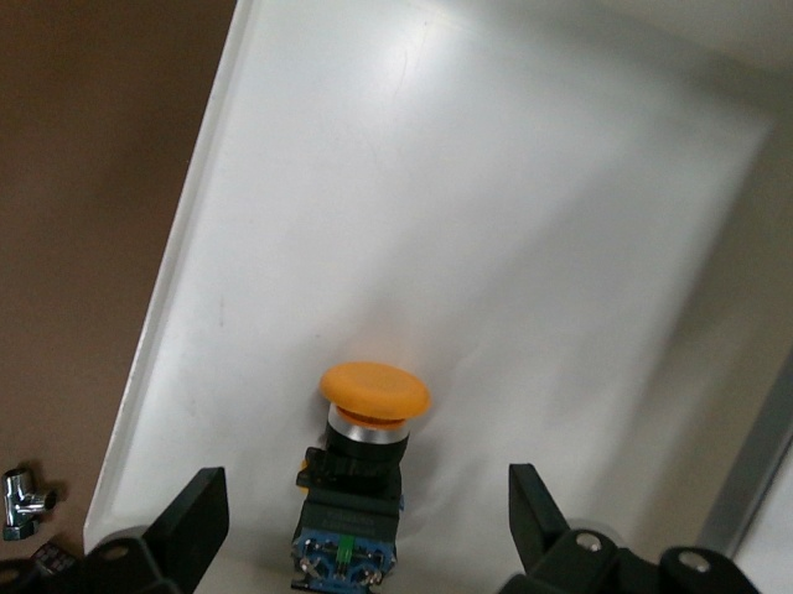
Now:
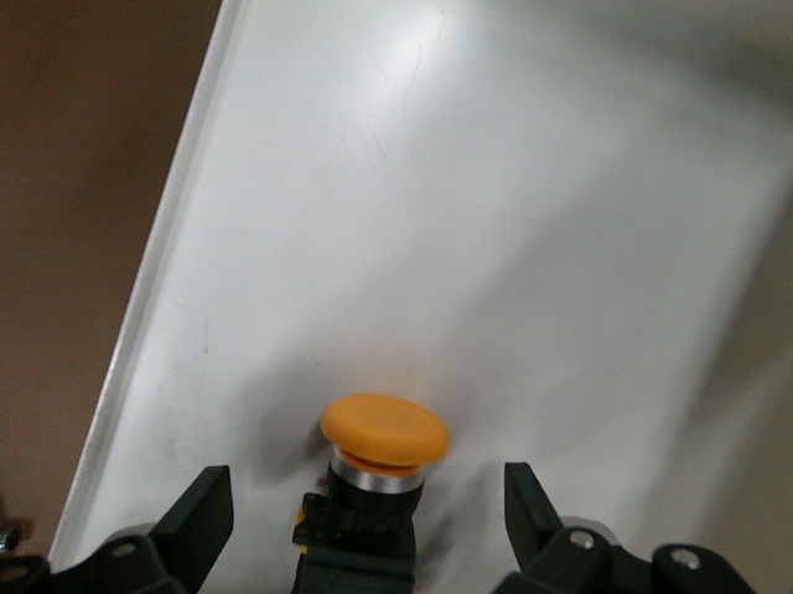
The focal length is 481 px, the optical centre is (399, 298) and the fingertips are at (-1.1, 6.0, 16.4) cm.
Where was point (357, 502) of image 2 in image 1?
[350, 451]
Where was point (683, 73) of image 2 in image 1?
[671, 85]
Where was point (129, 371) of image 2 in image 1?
[156, 342]
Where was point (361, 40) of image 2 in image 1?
[353, 49]
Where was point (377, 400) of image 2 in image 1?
[369, 367]
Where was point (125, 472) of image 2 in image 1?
[155, 428]
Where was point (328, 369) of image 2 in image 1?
[328, 340]
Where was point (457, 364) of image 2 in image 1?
[442, 337]
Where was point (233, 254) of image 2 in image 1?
[244, 240]
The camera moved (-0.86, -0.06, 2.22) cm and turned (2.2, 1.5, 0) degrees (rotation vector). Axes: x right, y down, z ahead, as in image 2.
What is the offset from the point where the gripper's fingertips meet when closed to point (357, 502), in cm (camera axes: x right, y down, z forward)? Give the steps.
Same point in image 1: (350, 451)
Lens distortion: small
Without the rotation = (350, 451) rotated by (-2.2, -1.5, 0) degrees = (337, 472)
Disparity in y = 472 − 502 = -30 px
Pixels from centre = 472 − 298 = 174 px
Depth = (focal length × move down − pixels from centre × move ahead) ÷ disparity = (481 × (-0.06) − 174 × 2.22) ÷ (-30) = (-28.86 − 386.28) ÷ (-30) = -415.14 ÷ (-30) = 13.8 cm
Right of the camera = (x − centre x) × depth ÷ focal length = (357 − 399) × 13.8 ÷ 481 = -1.2 cm
Down from the camera = (y − centre y) × depth ÷ focal length = (502 − 298) × 13.8 ÷ 481 = 5.9 cm
From the fingertips = (right, down, depth) − fingertips = (-1.2, 5.9, 13.8) − (-1.1, 6.0, 16.4) = (-0.1, -0.1, -2.6) cm
Would closing now pinch that exact spot? maybe
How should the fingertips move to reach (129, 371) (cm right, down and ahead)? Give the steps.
Same point in image 1: (156, 342)
Lens distortion: small
Without the rotation = (156, 342) rotated by (-2.2, -1.5, 0) degrees = (139, 361)
Disparity in x = 139 − 129 = 10 px
Pixels from centre = 139 − 399 = -260 px
Depth = (focal length × move right − pixels from centre × move ahead) ÷ disparity = (481 × (-0.86) − (-260) × 2.22) ÷ 10 = (-413.66 − (-577.2)) ÷ 10 = 163.54 ÷ 10 = 16.4 cm
Right of the camera = (x − centre x) × depth ÷ focal length = (129 − 399) × 16.4 ÷ 481 = -9.2 cm
Down from the camera = (y − centre y) × depth ÷ focal length = (371 − 298) × 16.4 ÷ 481 = 2.5 cm
From the fingertips = (right, down, depth) − fingertips = (-9.2, 2.5, 16.4) − (-1.1, 6.0, 16.4) = (-8.1, -3.5, 0.0) cm
Would closing now pinch that exact spot? no
